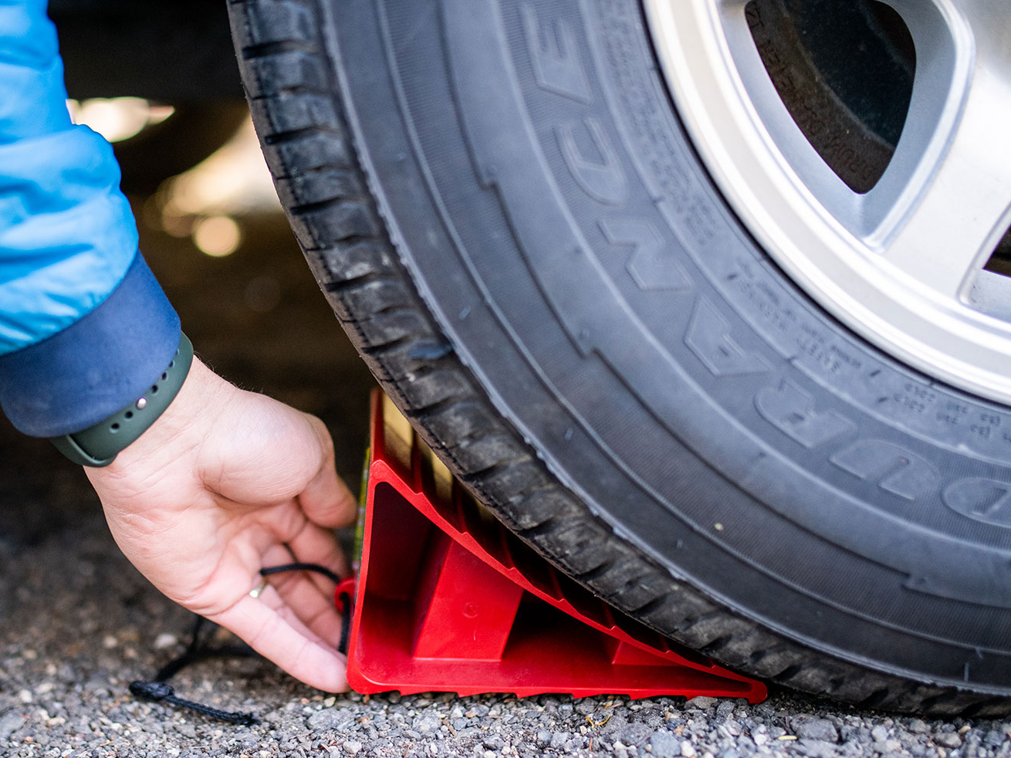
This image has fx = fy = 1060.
Determine whether the red wheel chock seen at (487, 600) or the black cord seen at (223, 651) is closer to the camera.
red wheel chock

Determine whether the surface at (538, 135) or the wristwatch seen at (128, 417) is closer to the camera.
surface at (538, 135)

Determine whether the dark blue cuff seen at (89, 360) or the surface at (851, 121) is closer to the camera.
dark blue cuff seen at (89, 360)

